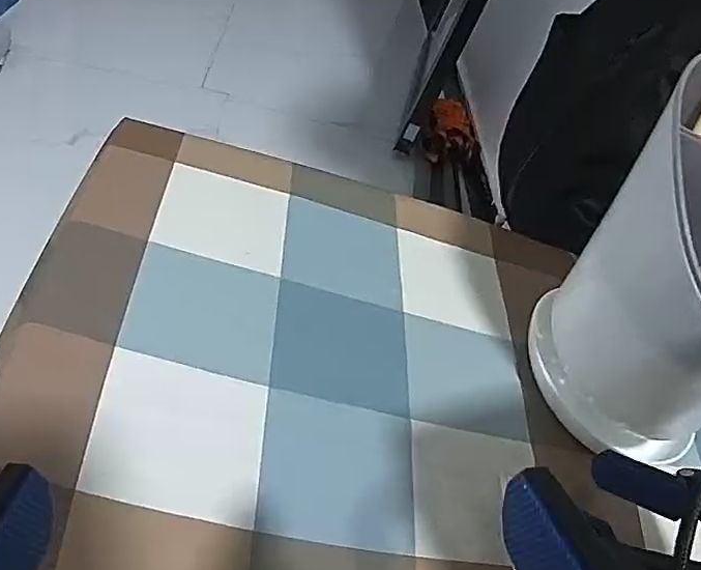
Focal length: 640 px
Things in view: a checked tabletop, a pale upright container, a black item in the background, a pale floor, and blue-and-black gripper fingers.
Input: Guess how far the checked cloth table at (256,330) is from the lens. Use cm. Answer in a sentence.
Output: The picture puts the checked cloth table at (256,330) at a depth of 26.9 centimetres.
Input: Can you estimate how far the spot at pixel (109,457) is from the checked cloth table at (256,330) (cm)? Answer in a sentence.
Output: Going straight from the checked cloth table at (256,330) to the spot at pixel (109,457) covers 8.8 centimetres.
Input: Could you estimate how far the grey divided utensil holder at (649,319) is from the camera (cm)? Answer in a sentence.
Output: By my estimate, the grey divided utensil holder at (649,319) is 24.4 centimetres from the camera.
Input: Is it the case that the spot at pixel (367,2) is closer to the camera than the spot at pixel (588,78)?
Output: Nope
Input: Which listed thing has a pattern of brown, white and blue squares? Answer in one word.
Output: Tabletop
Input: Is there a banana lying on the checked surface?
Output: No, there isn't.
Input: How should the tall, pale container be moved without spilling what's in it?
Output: Keep it upright and move slowly.
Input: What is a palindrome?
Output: A palindrome is a word or phrase that reads the same forwards and backwards.
